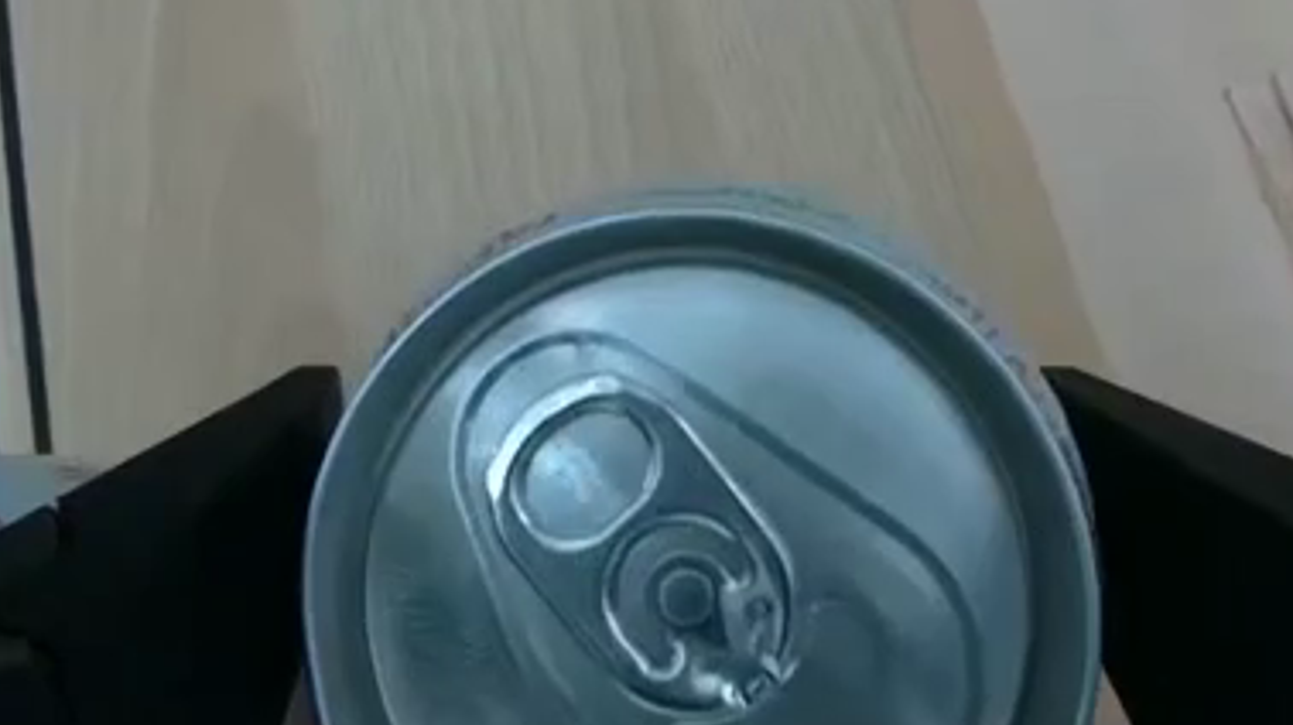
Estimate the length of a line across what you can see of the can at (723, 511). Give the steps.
Real size ~ 6.0 cm
Opposite edges: (312, 511), (1089, 511)
Size in pixels = 1089 - 312 = 777 px
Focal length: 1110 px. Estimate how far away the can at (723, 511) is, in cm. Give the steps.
Distance = focal length * real size / size in pixels = 1110 * 6.0 / 777 = 8.6 cm
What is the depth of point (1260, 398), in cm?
23.4
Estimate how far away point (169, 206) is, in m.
0.26
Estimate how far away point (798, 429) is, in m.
0.09
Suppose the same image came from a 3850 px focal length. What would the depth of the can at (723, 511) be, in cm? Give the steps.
Distance = focal length * real size / size in pixels = 3850 * 6.0 / 777 = 29.7 cm
